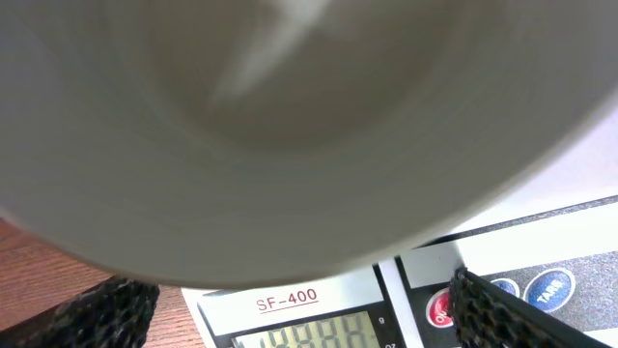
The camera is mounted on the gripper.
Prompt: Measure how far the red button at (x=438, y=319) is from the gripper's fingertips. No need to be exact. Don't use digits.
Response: five centimetres

